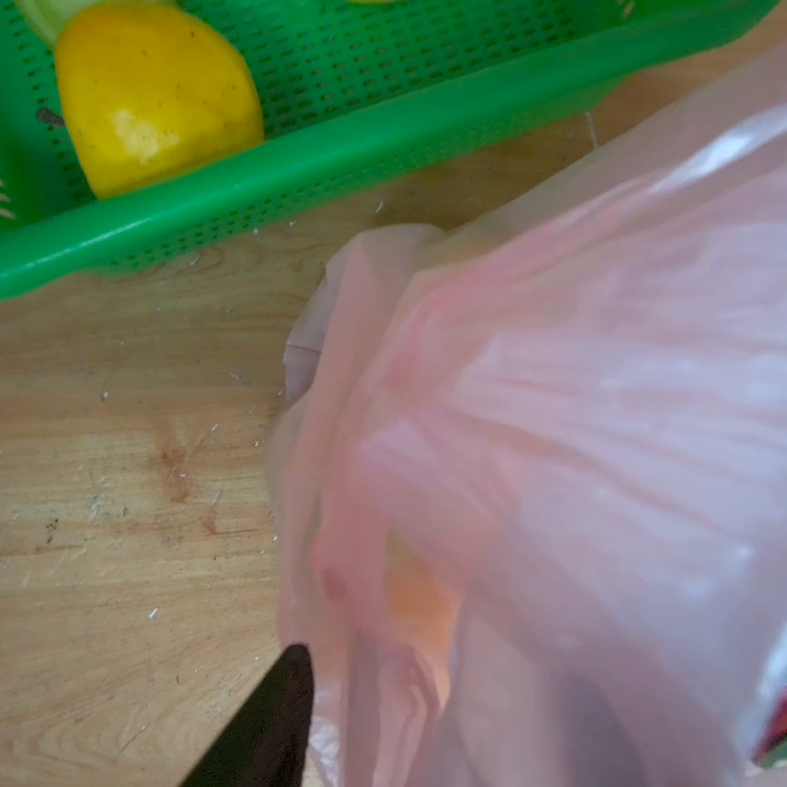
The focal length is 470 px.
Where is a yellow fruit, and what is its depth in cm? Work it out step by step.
Pixel: (159, 97)
Endpoints: (62, 115), (238, 54)
Size in pixels = √((238 − 62)² + (115 − 54)²) = 186 px
Physical size ≈ 6.4 cm
Depth = focal length × physical size ÷ size in pixels = 470 × 6.4 ÷ 186 = 16.2 cm
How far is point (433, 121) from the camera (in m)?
0.150
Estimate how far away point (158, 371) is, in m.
0.229
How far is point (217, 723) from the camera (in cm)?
22.2
